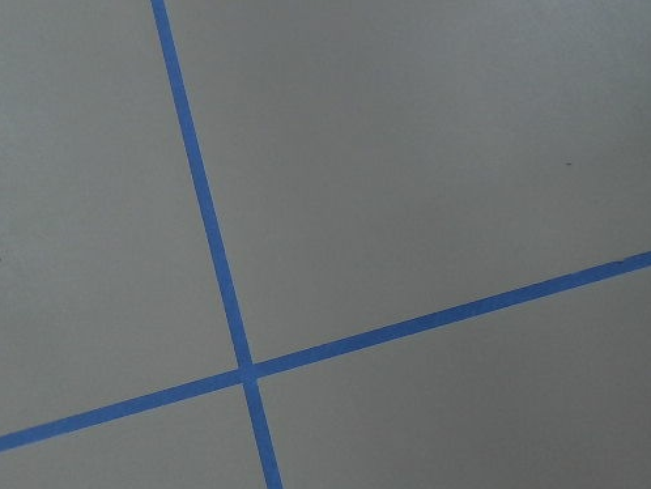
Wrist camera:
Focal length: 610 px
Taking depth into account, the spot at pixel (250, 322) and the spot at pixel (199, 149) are 13.5 centimeters apart.
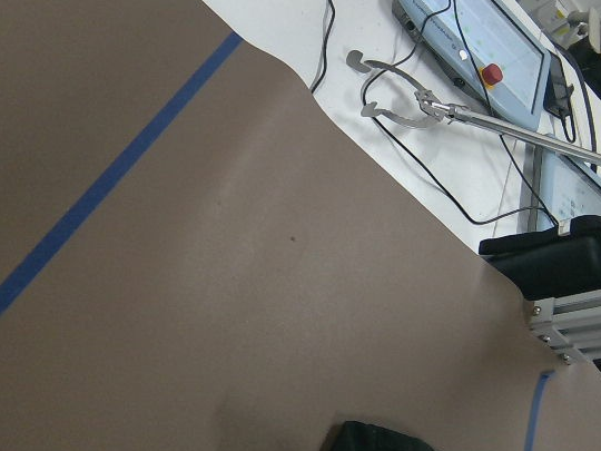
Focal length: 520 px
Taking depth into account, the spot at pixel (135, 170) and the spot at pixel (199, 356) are 11.9 centimeters apart.
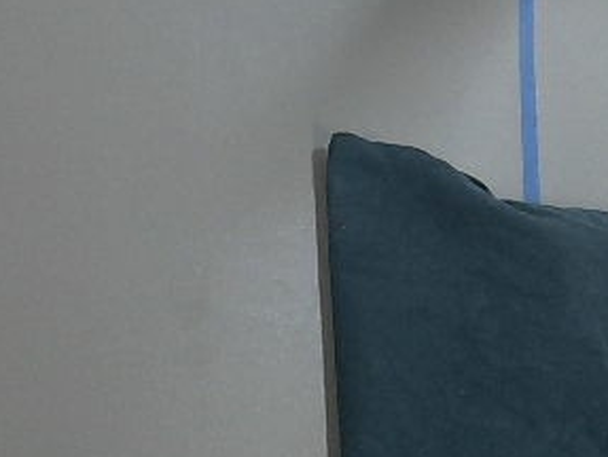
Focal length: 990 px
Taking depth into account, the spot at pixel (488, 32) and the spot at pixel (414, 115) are 8.2 centimeters apart.
